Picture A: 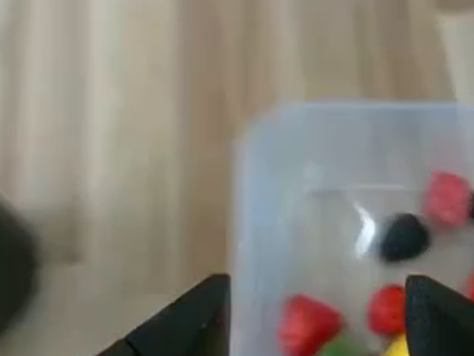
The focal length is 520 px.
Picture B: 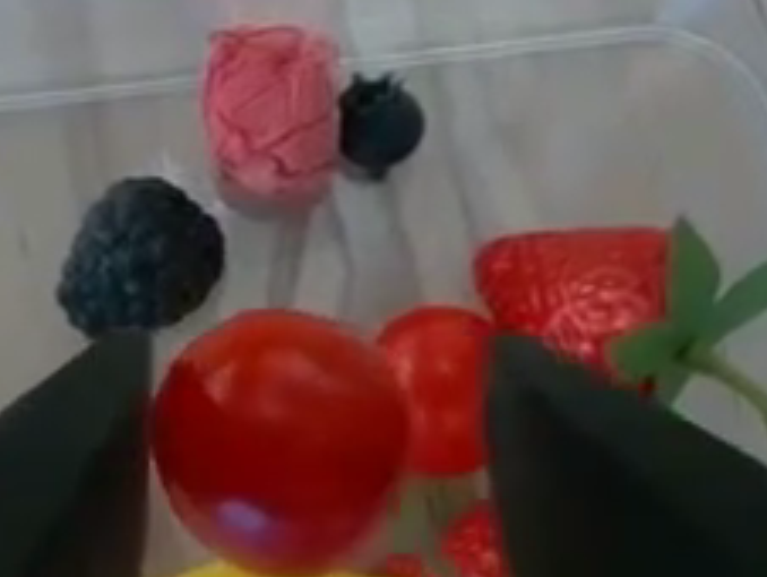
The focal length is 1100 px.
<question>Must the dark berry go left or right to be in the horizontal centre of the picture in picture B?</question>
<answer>Right</answer>
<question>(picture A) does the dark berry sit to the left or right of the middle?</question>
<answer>Right</answer>
